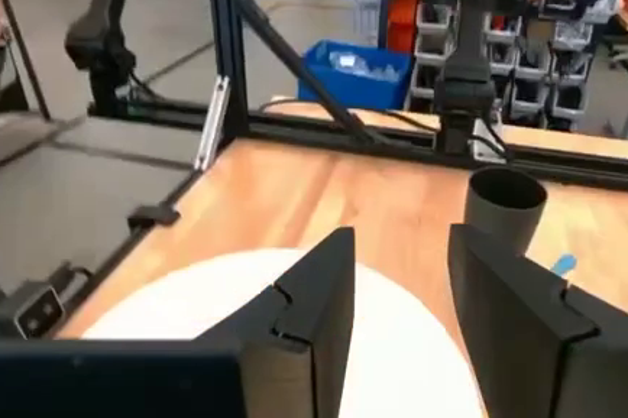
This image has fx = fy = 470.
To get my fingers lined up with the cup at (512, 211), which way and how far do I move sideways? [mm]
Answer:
Right by 134 mm
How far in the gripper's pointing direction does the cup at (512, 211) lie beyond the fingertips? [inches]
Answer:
Approximately 11.3 in
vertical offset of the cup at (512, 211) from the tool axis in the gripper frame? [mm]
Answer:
Down by 136 mm
